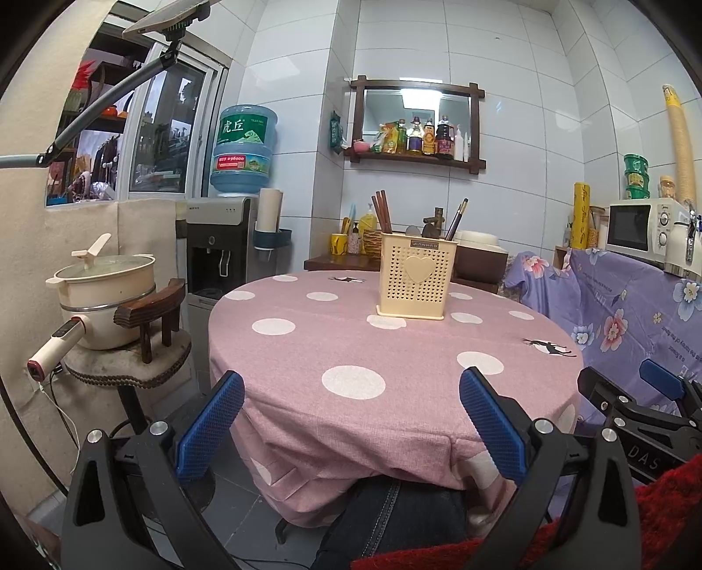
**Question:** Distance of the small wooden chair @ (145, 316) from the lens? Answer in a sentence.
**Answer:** The image puts the small wooden chair @ (145, 316) at a depth of 0.388 m.

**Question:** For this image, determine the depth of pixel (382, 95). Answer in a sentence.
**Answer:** Relative to the camera, pixel (382, 95) sits at a depth of 1.249 m.

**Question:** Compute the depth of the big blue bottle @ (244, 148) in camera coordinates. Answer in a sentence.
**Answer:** The distance from the camera to the big blue bottle @ (244, 148) comes out to 0.884 m.

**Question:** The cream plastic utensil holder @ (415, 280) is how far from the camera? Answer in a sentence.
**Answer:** Measured from the camera, the cream plastic utensil holder @ (415, 280) is 0.485 m away.

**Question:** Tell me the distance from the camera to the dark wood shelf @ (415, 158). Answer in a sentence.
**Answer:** The dark wood shelf @ (415, 158) appears at a camera distance of 1.236 m.

